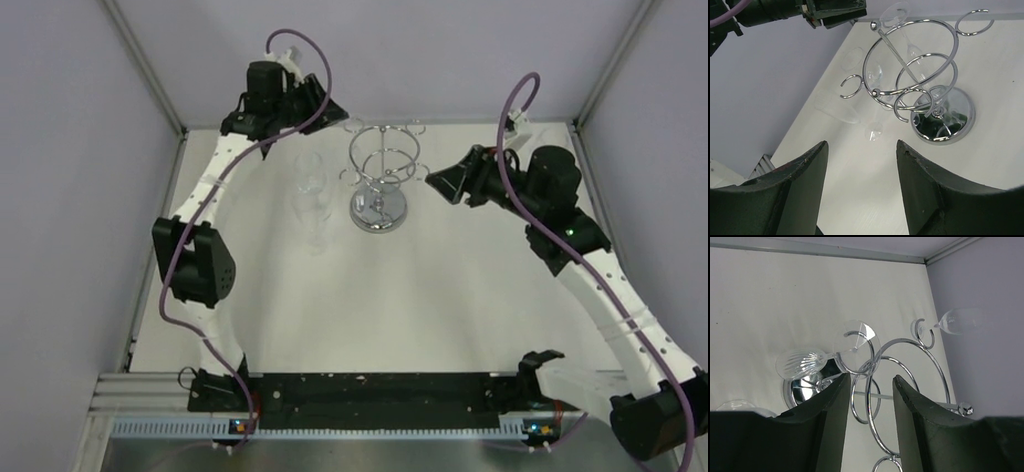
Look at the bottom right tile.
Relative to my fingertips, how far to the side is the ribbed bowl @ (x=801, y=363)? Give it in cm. left: 14 centimetres
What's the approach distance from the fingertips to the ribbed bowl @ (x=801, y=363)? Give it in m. 0.15 metres
